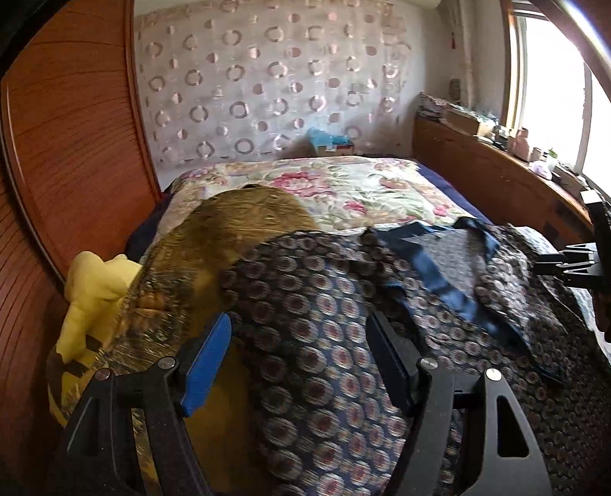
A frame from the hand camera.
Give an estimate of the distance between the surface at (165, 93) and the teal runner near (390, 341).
Can't see any teal runner.
What's the camera depth reading for the yellow soft toy?
0.26 metres.
Along the viewing direction, how far away is the surface at (262, 65)?
1.37 metres.
